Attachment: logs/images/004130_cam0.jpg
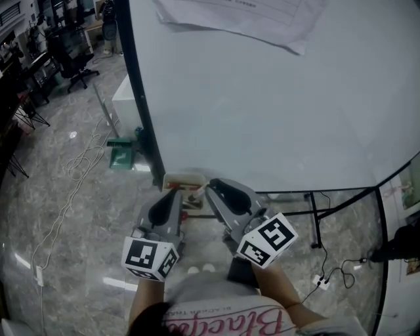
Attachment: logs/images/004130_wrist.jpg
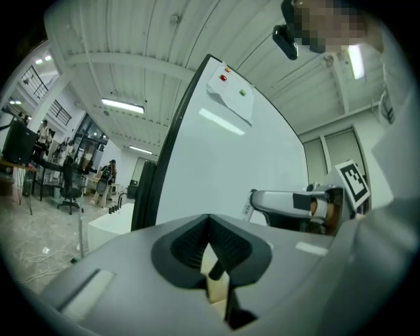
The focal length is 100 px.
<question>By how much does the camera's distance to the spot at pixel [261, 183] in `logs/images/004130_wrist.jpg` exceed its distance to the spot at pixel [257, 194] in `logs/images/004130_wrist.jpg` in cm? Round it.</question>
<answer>roughly 17 cm</answer>
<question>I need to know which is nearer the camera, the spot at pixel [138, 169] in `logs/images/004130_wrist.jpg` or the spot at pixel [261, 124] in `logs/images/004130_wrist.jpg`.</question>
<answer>the spot at pixel [261, 124] in `logs/images/004130_wrist.jpg`</answer>
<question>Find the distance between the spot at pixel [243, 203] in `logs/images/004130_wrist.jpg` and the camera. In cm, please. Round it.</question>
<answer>roughly 24 cm</answer>
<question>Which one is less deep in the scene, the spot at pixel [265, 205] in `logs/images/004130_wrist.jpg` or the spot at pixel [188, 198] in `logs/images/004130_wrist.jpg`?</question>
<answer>the spot at pixel [265, 205] in `logs/images/004130_wrist.jpg`</answer>
